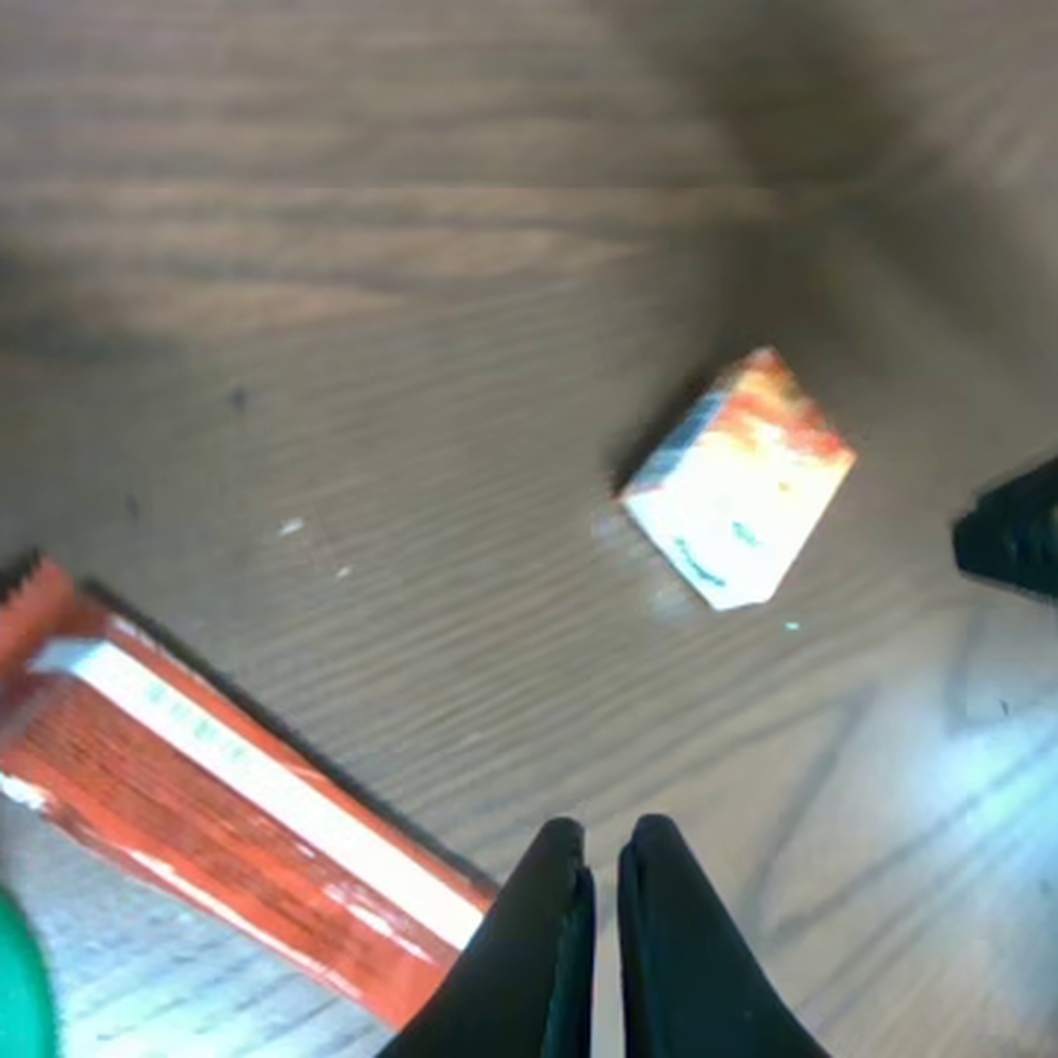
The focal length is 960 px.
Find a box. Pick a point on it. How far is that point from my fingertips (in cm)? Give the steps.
Where the fingertips would meet: at (588, 868), depth ≈ 9.5 cm
Box: at (730, 489), depth ≈ 30.2 cm
Forward = object depth - fingertip depth = 30.2 - 9.5 = 20.7 cm
Right of the fingertips ≈ 4.2 cm
Down from the fingertips ≈ -4.7 cm
Straight-line distance = sqrt(forward^2 + right^2 + down^2) = sqrt(20.7^2 + 4.2^2 + (-4.7)^2) = 21.6 cm
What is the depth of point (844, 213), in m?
0.411
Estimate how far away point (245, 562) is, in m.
0.239
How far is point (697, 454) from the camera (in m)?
0.302
